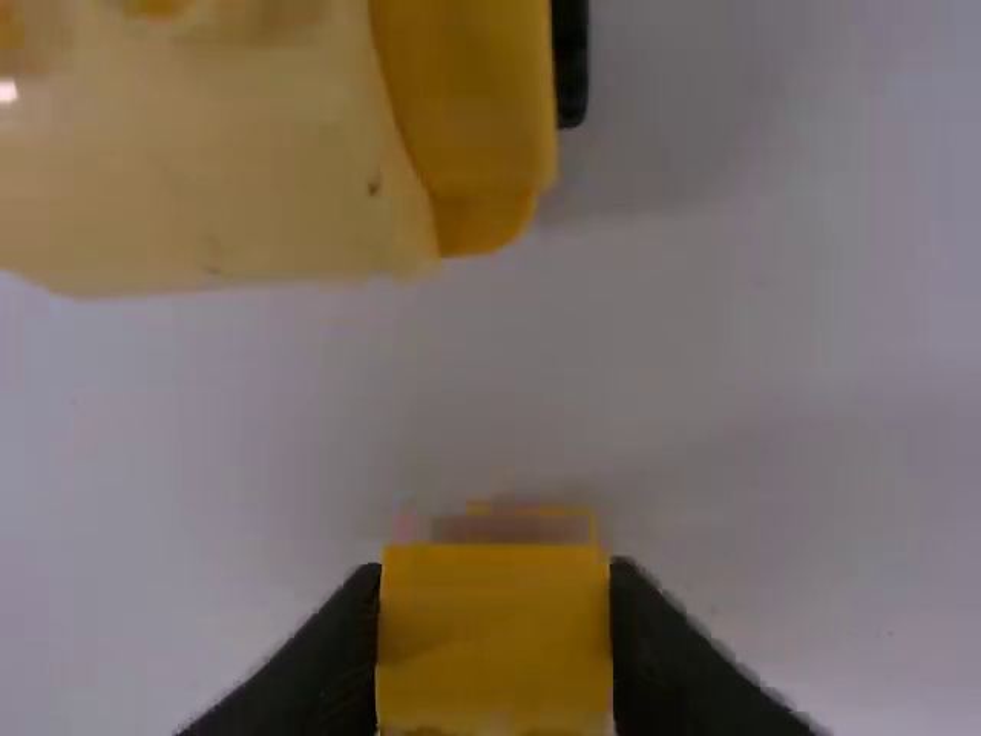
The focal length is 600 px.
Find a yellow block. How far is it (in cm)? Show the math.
Pixel: (494, 658)
Opposite edges: (377, 638), (610, 638)
Apparent size = 610 - 377 = 233 px
Real size ≈ 3.1 cm
Distance = focal length · real size / apparent size = 600 · 3.1 / 233 = 8.0 cm
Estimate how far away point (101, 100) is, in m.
0.032
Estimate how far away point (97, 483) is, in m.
0.100
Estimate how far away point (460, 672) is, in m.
0.079
